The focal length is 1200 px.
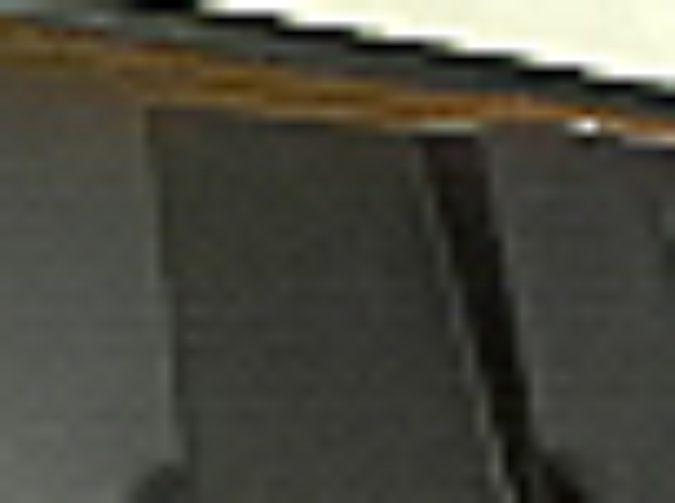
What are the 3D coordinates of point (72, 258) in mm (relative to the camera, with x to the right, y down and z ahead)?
(-115, 3, 516)

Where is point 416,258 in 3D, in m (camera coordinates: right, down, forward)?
(0.042, 0.004, 0.660)

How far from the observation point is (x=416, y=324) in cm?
63.9

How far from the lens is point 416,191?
680 millimetres

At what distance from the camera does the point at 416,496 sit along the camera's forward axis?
0.592 meters

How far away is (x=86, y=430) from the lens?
1.614ft

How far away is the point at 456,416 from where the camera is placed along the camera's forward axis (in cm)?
62.6

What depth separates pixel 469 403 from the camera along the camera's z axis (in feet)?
2.079

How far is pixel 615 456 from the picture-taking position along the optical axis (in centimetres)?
63.0

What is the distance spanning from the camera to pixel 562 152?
0.686 metres

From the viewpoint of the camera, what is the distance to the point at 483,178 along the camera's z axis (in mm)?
656

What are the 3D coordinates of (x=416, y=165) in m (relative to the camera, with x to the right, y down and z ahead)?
(0.044, -0.048, 0.687)
